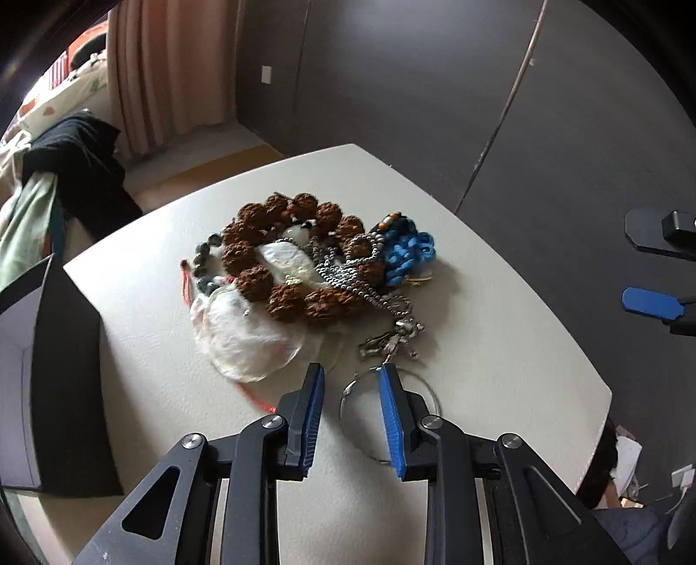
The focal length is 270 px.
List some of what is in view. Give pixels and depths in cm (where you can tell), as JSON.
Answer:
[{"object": "brown bead bracelet", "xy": [254, 283]}, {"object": "silver chain", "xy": [348, 274]}, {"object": "thin metal ring", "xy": [431, 400]}, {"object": "white table", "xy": [500, 348], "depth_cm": 14.9}, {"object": "open black box", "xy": [57, 383]}, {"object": "clear plastic bag", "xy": [244, 330]}]

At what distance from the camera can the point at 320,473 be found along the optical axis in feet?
0.332

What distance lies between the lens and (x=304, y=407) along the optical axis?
0.275 feet

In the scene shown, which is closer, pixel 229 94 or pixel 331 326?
pixel 331 326

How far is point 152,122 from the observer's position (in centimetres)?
81.3

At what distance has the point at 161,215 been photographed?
167mm

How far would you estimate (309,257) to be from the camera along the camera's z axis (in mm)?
148

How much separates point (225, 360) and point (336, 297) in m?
0.060

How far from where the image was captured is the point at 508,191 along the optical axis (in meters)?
0.436

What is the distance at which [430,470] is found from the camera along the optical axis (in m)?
0.064

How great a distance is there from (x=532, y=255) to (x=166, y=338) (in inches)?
23.52

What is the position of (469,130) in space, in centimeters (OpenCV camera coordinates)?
(24.7, -35.5, 42.9)

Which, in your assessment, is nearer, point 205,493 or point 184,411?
point 205,493

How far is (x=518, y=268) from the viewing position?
0.499 metres

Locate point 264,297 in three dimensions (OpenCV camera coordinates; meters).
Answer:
(-0.040, -0.002, 0.120)

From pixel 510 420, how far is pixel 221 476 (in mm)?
147

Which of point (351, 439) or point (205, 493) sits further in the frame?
point (351, 439)

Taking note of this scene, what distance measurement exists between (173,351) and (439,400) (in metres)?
0.143
